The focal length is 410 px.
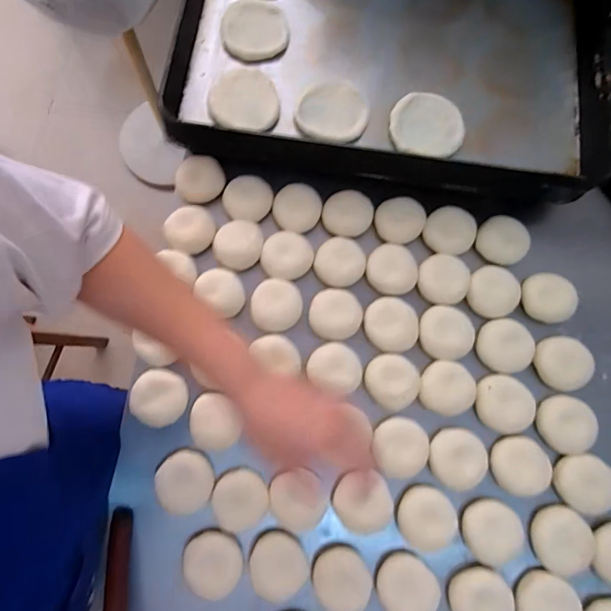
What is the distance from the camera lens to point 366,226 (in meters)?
0.60

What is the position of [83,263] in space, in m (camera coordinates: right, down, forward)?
(-0.184, -0.036, 0.327)

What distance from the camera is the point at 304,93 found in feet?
1.88

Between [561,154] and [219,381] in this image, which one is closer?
[219,381]

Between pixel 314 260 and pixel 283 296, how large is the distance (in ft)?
0.23

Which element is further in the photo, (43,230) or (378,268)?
(378,268)

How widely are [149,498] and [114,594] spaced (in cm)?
10.1

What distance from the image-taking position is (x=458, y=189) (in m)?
0.61

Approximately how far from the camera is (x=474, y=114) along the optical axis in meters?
0.60

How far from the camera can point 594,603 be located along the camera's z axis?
54.7cm

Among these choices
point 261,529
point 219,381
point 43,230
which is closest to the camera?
point 43,230

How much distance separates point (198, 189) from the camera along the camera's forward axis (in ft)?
2.01

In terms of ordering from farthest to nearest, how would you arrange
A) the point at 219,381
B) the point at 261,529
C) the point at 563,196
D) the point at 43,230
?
the point at 563,196 > the point at 261,529 > the point at 219,381 > the point at 43,230

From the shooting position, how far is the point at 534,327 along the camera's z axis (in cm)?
60.9

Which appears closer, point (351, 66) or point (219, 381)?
point (219, 381)

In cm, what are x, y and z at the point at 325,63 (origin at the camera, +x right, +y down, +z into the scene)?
(2.9, -35.6, 59.5)

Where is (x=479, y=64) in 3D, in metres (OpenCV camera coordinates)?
(0.254, -0.356, 0.617)

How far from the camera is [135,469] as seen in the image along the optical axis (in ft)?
1.74

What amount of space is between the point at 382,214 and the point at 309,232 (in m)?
0.11

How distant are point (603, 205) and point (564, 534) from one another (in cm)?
46.6

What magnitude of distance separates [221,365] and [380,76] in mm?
474

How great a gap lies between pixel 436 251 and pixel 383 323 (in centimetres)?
13.5

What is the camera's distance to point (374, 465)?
534 millimetres
